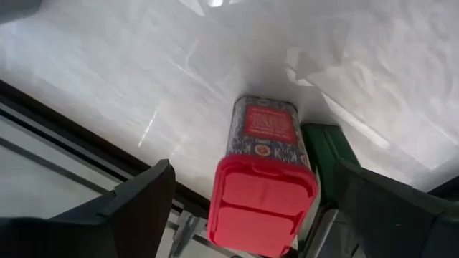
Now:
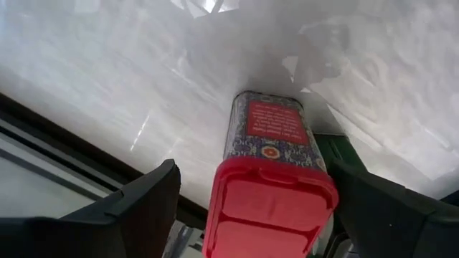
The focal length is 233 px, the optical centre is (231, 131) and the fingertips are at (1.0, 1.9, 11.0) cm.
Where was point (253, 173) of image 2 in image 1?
[247, 167]
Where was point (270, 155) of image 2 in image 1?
[261, 153]
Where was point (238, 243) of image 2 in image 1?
[237, 224]
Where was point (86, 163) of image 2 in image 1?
[101, 157]
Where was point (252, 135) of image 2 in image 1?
[247, 136]
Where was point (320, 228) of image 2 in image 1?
[304, 212]
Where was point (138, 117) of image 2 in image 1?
[146, 116]
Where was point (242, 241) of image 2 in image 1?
[240, 223]
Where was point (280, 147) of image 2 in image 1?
[271, 146]
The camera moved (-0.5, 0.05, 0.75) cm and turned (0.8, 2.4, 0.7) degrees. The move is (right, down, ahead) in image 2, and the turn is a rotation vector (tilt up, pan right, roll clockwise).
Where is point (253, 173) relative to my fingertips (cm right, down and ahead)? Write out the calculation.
In image 1: (247, 167)
Lens distortion: small
Corrected for the turn = (247, 167) rotated by (-0.8, -2.4, -0.7) degrees = (238, 170)
Disparity in x = 238 - 253 = -15 px
Pixels from centre = 238 - 231 = 7 px
Depth = (focal length * move right - pixels from centre * move ahead) / disparity = (233 * (-0.5) - 7 * 0.75) / (-15) = (-116.5 - 5.25) / (-15) = -121.75 / (-15) = 8.1 cm
Right of the camera = (x - centre x) * depth / focal length = (253 - 231) * 8.1 / 233 = 0.8 cm
Down from the camera = (y - centre y) * depth / focal length = (173 - 131) * 8.1 / 233 = 1.5 cm
From the fingertips = (right, down, depth) - fingertips = (0.8, 1.5, 8.1) - (1.0, 1.9, 11.0) = (-0.2, -0.4, -2.9) cm
Would closing now pinch that exact spot? maybe
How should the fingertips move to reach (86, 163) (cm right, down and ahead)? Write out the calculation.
In image 1: (101, 157)
Lens distortion: small
Corrected for the turn = (101, 157) rotated by (-0.8, -2.4, -0.7) degrees = (88, 163)
Disparity in x = 88 - 86 = 2 px, too small to triangulate
Depth by eye ≈ 18.7 cm
Right of the camera ≈ -11.8 cm
Down from the camera ≈ 2.6 cm
From the fingertips = (right, down, depth) - fingertips = (-11.8, 2.6, 18.7) - (1.0, 1.9, 11.0) = (-12.8, 0.7, 7.7) cm
Would closing now pinch that exact spot? no
